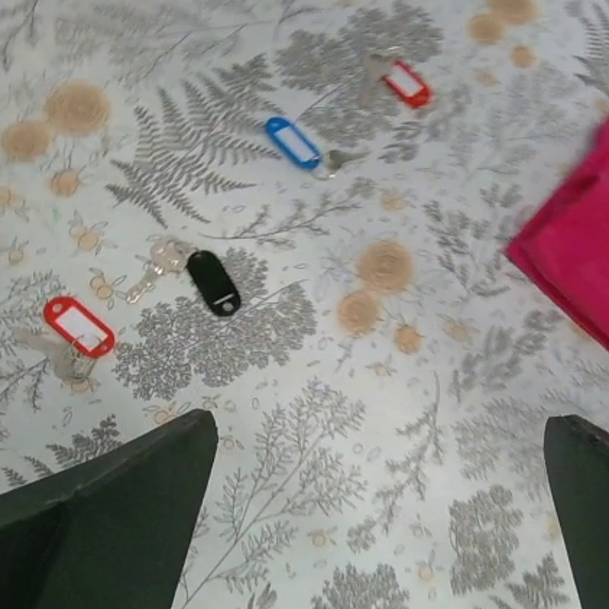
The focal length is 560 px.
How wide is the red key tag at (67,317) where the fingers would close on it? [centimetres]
Maybe 2.2cm.
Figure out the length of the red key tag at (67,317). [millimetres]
48mm end to end.
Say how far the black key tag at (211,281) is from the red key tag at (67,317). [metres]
roughly 0.091m
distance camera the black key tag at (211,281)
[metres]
It's roughly 0.372m from the lens.
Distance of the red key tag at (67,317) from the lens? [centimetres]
34.9cm, roughly.
